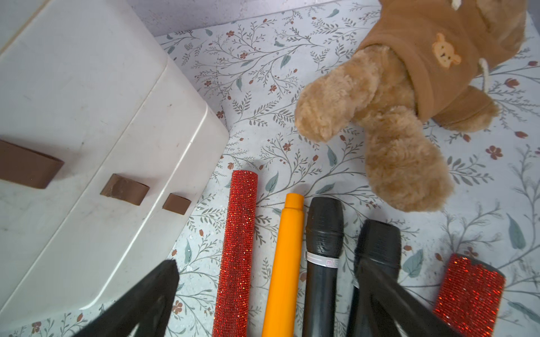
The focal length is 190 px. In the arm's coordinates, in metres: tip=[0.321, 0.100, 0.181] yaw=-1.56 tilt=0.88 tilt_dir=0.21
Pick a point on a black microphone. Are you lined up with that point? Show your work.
Black microphone: pixel (325, 234)
Going straight down, the gripper lands at: (295, 259)
Error right in the image ≈ 0.035 m
Error up in the image ≈ 0.025 m
Image right, in the arm's axes = (cos(yaw), sin(yaw)) = (cos(-1.56), sin(-1.56)) = (0.011, -1.000)
Image up, in the arm's axes = (-sin(yaw), cos(yaw)) = (1.000, 0.011)
Move = error right · image right + error up · image up = 0.035 · (0.011, -1.000) + 0.025 · (1.000, 0.011) = (0.025, -0.035) m
Target = tip + move = (0.321, 0.100) + (0.025, -0.035) = (0.346, 0.065) m
Distance to move = √(0.025² + (-0.035)²) = 0.043 m
Lined up (within 0.02 m)? 0.043 ≥ 0.02, so no
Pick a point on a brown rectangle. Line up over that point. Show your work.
Brown rectangle: pixel (122, 188)
Going straight down, the gripper lands at: (295, 259)
Error right in the image ≈ -0.157 m
Error up in the image ≈ 0.059 m
Image right, in the arm's axes = (cos(yaw), sin(yaw)) = (cos(-1.56), sin(-1.56)) = (0.011, -1.000)
Image up, in the arm's axes = (-sin(yaw), cos(yaw)) = (1.000, 0.011)
Move = error right · image right + error up · image up = -0.157 · (0.011, -1.000) + 0.059 · (1.000, 0.011) = (0.057, 0.158) m
Target = tip + move = (0.321, 0.100) + (0.057, 0.158) = (0.378, 0.258) m
Distance to move = √(0.057² + 0.158²) = 0.168 m
Lined up before the move (within 0.02 m)? 0.168 ≥ 0.02, so no
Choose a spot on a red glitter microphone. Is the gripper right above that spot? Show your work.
Red glitter microphone: pixel (235, 273)
Going straight down, the gripper lands at: (295, 259)
Error right in the image ≈ -0.072 m
Error up in the image ≈ -0.016 m
Image right, in the arm's axes = (cos(yaw), sin(yaw)) = (cos(-1.56), sin(-1.56)) = (0.011, -1.000)
Image up, in the arm's axes = (-sin(yaw), cos(yaw)) = (1.000, 0.011)
Move = error right · image right + error up · image up = -0.072 · (0.011, -1.000) + (-0.016) · (1.000, 0.011) = (-0.017, 0.072) m
Target = tip + move = (0.321, 0.100) + (-0.017, 0.072) = (0.304, 0.172) m
Distance to move = √((-0.017)² + 0.072²) = 0.074 m
Lined up (within 0.02 m)? 0.074 ≥ 0.02, so no
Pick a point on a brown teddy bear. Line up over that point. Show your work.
Brown teddy bear: pixel (402, 82)
Going straight down, the gripper lands at: (295, 259)
Error right in the image ≈ 0.134 m
Error up in the image ≈ 0.177 m
Image right, in the arm's axes = (cos(yaw), sin(yaw)) = (cos(-1.56), sin(-1.56)) = (0.011, -1.000)
Image up, in the arm's axes = (-sin(yaw), cos(yaw)) = (1.000, 0.011)
Move = error right · image right + error up · image up = 0.134 · (0.011, -1.000) + 0.177 · (1.000, 0.011) = (0.178, -0.132) m
Target = tip + move = (0.321, 0.100) + (0.178, -0.132) = (0.499, -0.032) m
Distance to move = √(0.178² + (-0.132)²) = 0.222 m
Lined up before the move (within 0.02 m)? 0.222 ≥ 0.02, so no
